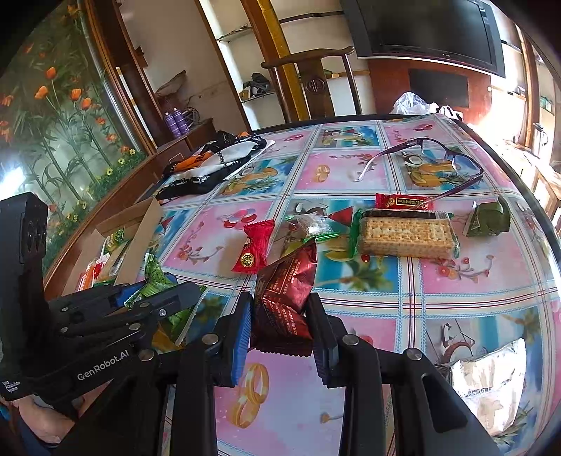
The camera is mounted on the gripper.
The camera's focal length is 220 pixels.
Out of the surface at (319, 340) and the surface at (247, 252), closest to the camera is the surface at (319, 340).
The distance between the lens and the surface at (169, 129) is 1.29 m.
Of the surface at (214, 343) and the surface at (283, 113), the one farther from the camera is the surface at (283, 113).
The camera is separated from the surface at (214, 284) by 0.22 m.
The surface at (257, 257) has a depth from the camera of 0.20 m.
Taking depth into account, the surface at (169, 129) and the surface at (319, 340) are 1.69 m apart.
